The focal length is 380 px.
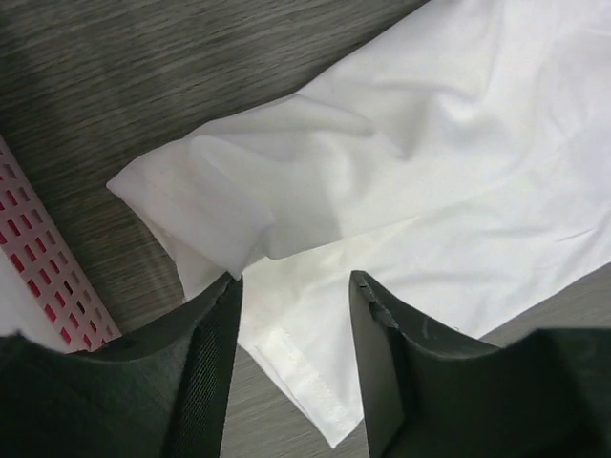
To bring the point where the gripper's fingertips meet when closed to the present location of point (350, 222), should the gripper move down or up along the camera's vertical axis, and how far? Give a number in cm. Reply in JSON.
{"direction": "up", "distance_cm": 2.2}

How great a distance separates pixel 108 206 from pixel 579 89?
0.25 m

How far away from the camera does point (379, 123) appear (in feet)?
0.52

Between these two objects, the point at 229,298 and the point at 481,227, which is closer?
the point at 229,298

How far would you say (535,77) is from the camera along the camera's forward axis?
0.601 ft

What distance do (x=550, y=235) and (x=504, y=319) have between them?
0.195ft

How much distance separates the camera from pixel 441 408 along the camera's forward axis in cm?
5.8

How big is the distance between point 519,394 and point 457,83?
158mm

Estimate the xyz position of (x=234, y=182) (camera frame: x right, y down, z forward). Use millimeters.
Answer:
(-28, -19, 145)

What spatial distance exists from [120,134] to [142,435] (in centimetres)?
15.4

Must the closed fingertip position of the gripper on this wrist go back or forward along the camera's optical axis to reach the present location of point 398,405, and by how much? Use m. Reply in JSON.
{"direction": "back", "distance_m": 0.071}

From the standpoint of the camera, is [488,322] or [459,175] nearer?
[459,175]

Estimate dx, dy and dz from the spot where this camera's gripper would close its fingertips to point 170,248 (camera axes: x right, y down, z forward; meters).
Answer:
(-0.062, -0.010, 0.029)

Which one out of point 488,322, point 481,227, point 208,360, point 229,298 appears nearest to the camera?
point 208,360

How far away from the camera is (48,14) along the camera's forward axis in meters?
0.16

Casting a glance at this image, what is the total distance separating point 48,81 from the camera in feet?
0.55

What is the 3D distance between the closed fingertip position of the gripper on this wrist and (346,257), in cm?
6.3

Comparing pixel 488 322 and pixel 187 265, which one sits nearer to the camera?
pixel 187 265

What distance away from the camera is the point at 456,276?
22.3 centimetres

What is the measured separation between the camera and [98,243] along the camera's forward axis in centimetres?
19.0

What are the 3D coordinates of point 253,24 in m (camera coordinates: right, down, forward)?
(-0.024, -0.096, 0.172)

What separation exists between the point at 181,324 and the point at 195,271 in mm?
78

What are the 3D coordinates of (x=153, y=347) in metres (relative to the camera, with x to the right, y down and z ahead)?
(-0.030, 0.023, 0.072)

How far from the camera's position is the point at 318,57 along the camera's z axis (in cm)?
18.0

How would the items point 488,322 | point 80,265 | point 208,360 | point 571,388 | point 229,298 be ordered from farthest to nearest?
1. point 488,322
2. point 80,265
3. point 229,298
4. point 208,360
5. point 571,388

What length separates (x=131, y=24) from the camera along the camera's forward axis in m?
0.17

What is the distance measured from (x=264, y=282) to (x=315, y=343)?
1.97 inches
